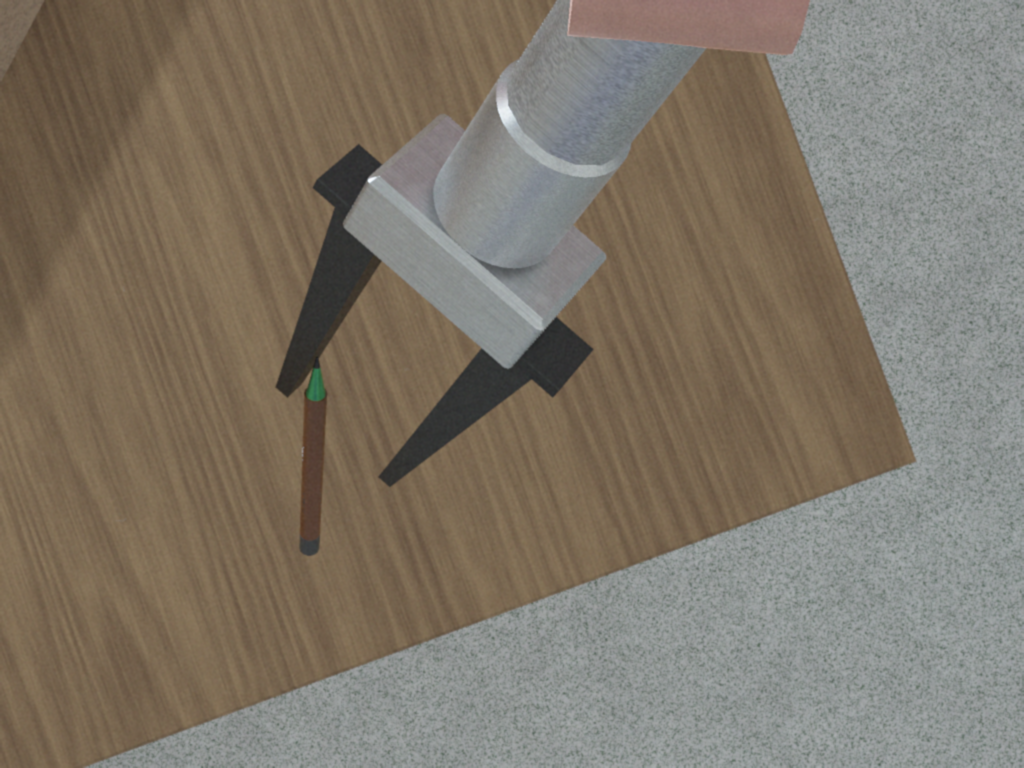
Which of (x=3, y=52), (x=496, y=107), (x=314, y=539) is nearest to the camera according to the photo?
(x=496, y=107)

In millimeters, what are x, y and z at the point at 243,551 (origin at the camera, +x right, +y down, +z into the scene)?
(-135, 84, 739)

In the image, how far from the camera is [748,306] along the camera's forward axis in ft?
2.43

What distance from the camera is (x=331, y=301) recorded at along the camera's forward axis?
0.54 m

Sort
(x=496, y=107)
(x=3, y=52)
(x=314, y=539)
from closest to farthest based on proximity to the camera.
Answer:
(x=496, y=107), (x=314, y=539), (x=3, y=52)

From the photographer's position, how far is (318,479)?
629 millimetres

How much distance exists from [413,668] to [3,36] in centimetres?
98.5

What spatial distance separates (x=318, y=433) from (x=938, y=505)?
1113mm

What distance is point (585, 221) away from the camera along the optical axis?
74.1 centimetres

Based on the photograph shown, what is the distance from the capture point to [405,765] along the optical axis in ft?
5.15

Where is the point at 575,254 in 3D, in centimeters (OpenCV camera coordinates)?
(2.1, -4.2, 47.9)

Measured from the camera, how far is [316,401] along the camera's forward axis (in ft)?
1.94

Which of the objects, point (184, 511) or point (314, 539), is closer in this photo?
point (314, 539)

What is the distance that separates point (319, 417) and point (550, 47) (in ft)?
0.80

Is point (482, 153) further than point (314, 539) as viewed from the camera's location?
No

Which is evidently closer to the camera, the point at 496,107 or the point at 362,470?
the point at 496,107

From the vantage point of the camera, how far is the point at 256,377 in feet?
2.43

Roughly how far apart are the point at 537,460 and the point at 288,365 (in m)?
0.20

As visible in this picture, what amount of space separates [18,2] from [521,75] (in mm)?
401

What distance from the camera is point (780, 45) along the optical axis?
36.9cm

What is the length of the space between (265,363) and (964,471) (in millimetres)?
1038

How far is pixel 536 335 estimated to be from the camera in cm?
46.5

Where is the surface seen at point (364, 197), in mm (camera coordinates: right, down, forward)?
(-47, -59, 467)
